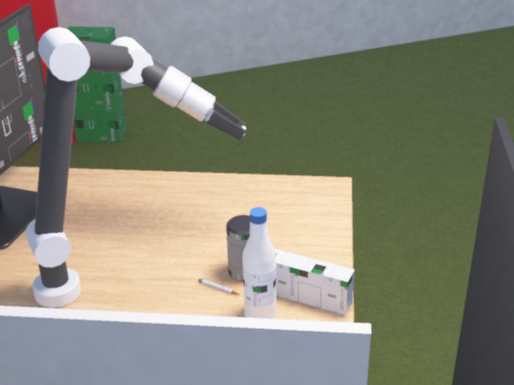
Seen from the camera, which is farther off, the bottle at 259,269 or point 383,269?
It would be point 383,269.
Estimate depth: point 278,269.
It's roughly 1.50 metres from the lens.
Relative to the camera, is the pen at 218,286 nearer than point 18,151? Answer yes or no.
Yes
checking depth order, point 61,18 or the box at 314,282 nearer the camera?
Should be the box at 314,282.
